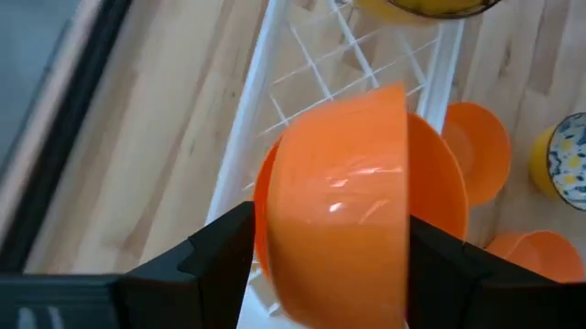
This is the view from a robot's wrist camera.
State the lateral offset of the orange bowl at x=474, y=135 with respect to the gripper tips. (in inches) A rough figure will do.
Best guess: 9in right.

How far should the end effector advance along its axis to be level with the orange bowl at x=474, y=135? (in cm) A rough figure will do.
I'd say 27cm.

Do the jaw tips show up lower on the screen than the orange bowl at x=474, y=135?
Yes.

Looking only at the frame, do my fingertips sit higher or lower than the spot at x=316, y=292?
In the frame, the fingertips appear higher than the spot at x=316, y=292.

